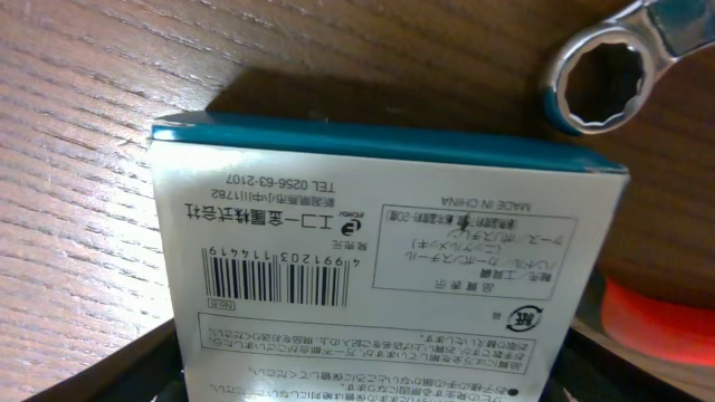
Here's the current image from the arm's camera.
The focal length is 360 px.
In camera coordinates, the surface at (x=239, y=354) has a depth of 7.1 cm.
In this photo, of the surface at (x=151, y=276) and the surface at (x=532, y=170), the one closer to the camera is the surface at (x=532, y=170).
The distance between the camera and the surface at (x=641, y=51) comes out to 6.3 cm.
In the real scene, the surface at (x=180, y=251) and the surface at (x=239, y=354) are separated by 2.4 cm, point to point.
